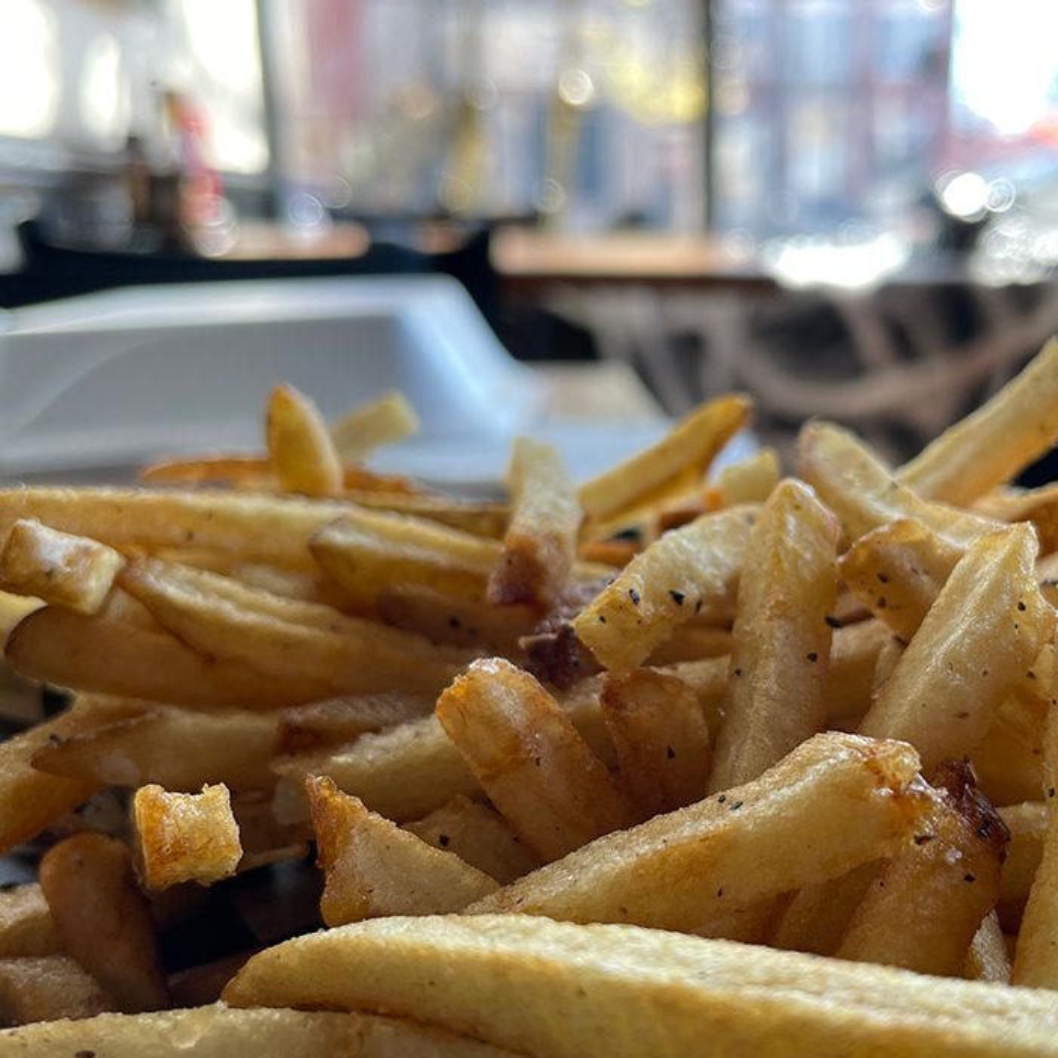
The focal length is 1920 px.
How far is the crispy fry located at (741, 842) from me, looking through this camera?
18 cm

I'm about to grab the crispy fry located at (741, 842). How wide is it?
1 cm

